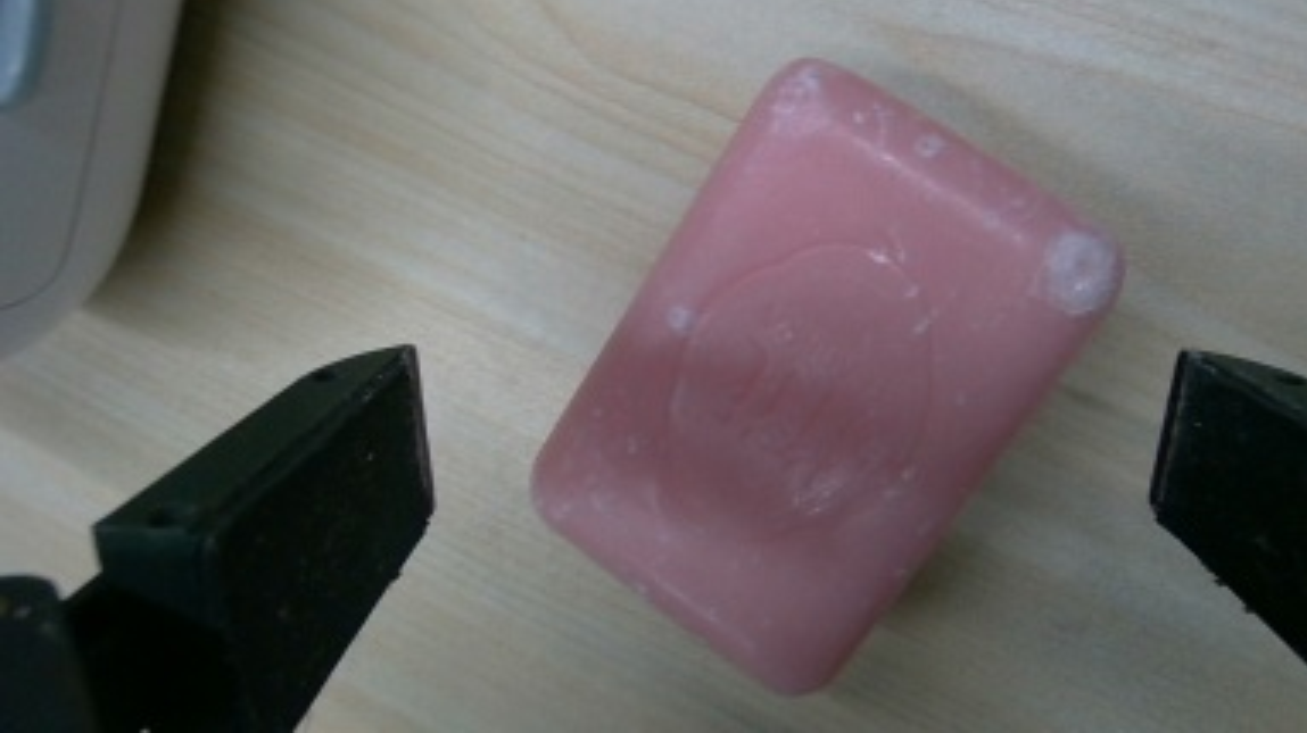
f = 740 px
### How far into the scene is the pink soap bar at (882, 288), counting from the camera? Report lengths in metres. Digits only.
0.09

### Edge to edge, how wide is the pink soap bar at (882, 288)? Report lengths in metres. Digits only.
0.05

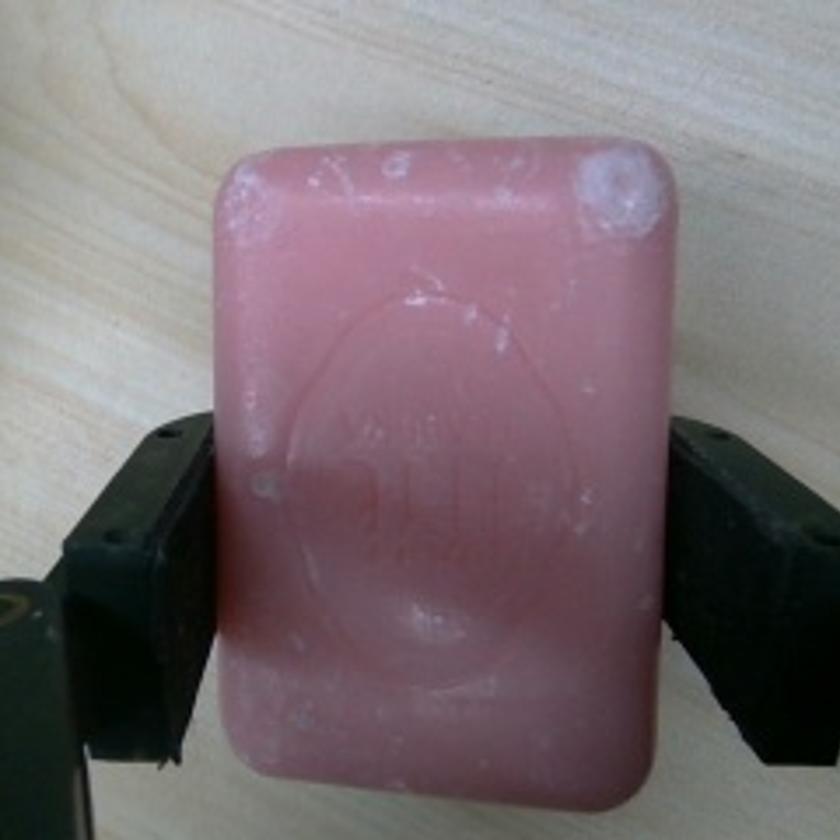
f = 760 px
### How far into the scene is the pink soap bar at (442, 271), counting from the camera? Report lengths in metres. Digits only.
0.08

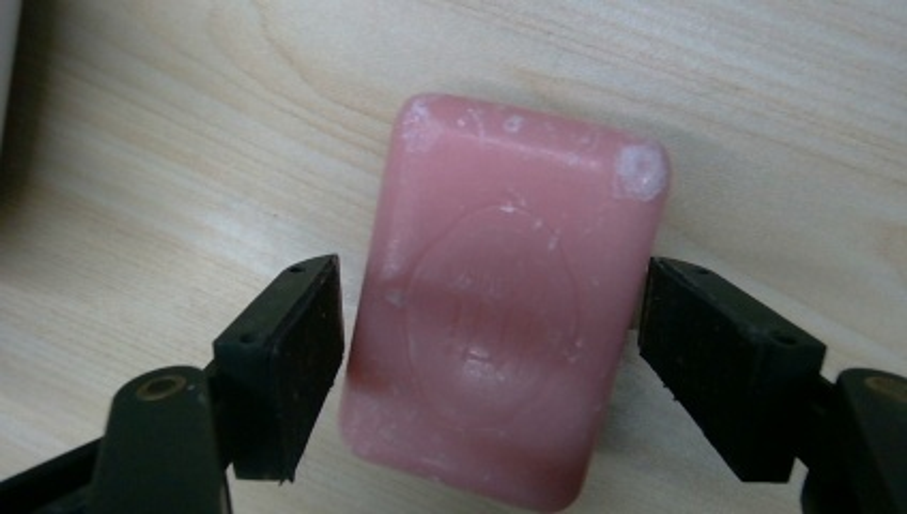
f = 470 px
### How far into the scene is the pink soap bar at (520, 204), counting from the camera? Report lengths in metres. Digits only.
0.07

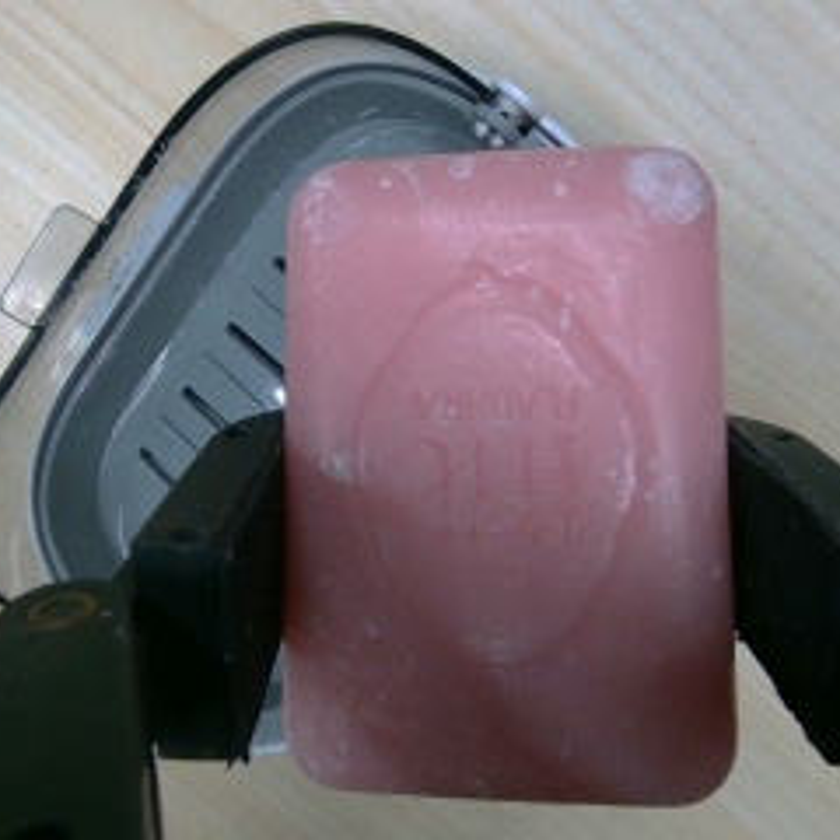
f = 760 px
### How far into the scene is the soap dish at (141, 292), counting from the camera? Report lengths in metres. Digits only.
0.15

